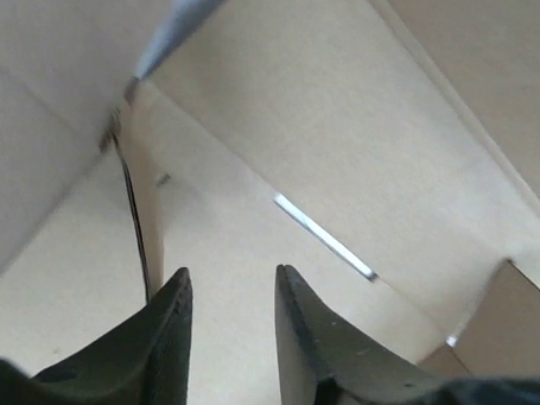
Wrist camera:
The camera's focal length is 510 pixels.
- Before grasping the cardboard strip at x=128, y=133, should you move the gripper right? Write 1 for yes and 0 for no.
- 0
- From the fingertips, how far forward (along the gripper axis) is the cardboard strip at x=128, y=133? Use a full sentence.
- Only counting the approach direction, the cardboard strip at x=128, y=133 is forward of the fingertip plane by 4 cm.
